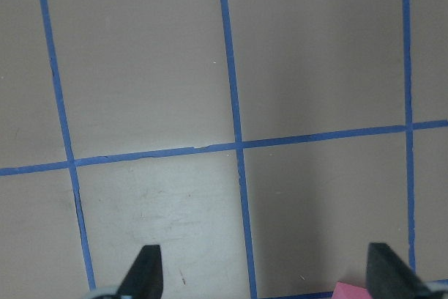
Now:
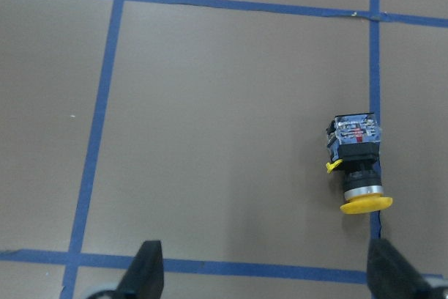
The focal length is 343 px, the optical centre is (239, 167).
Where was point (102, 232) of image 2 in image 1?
[251, 129]
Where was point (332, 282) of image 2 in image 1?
[383, 134]
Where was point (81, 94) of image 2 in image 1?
[216, 45]
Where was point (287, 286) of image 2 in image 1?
[358, 141]
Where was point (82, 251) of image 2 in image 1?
[242, 141]
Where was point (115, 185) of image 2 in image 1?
[251, 100]
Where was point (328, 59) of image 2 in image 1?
out of view
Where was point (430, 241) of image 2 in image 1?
[440, 102]
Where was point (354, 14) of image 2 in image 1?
out of view
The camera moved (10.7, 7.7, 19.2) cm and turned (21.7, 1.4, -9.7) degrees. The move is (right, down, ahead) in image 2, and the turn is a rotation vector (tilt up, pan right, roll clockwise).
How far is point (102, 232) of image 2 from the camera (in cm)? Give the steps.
Match in image 1: (251, 129)
Lens distortion: small
Without the rotation = (251, 129) rotated by (-21.7, -1.4, 9.7) degrees = (238, 263)
Parallax in x = 238 - 102 = 136 px
Pixels from centre = 238 - 239 = -1 px
Depth = (focal length * move right - pixels from centre * move ahead) / parallax = (343 * 10.7 - (-1) * 19.2) / 136 = (3670.1 - (-19.2)) / 136 = 3689.3 / 136 = 27.1 cm
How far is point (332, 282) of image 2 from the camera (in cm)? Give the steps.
Match in image 1: (383, 134)
Lens distortion: small
Without the rotation = (383, 134) rotated by (-21.7, -1.4, 9.7) degrees = (372, 291)
Parallax in x = 372 - 332 = 40 px
Pixels from centre = 372 - 239 = 133 px
Depth = (focal length * move right - pixels from centre * move ahead) / parallax = (343 * 10.7 - 133 * 19.2) / 40 = (3670.1 - 2553.6) / 40 = 1116.5 / 40 = 27.9 cm
